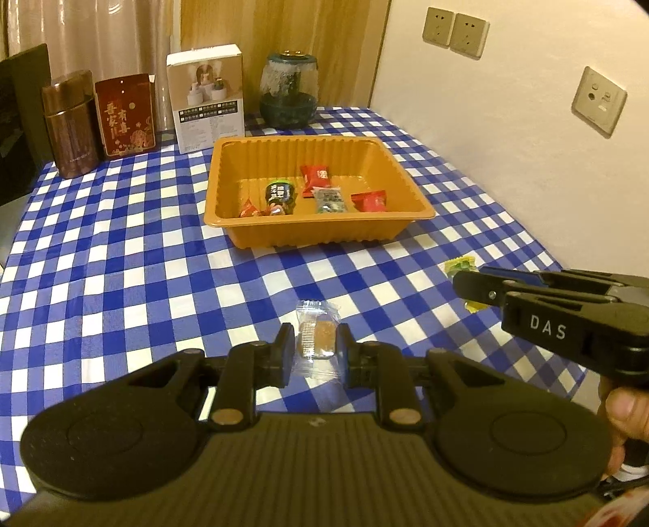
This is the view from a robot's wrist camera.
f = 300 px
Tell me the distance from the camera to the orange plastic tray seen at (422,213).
35cm
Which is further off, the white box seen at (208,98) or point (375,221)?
The white box seen at (208,98)
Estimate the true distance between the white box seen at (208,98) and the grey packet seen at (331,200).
30cm
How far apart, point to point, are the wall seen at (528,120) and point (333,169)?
37cm
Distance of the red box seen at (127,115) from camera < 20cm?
No
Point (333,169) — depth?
49cm
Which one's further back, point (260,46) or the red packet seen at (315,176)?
Point (260,46)
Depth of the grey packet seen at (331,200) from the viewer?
41cm
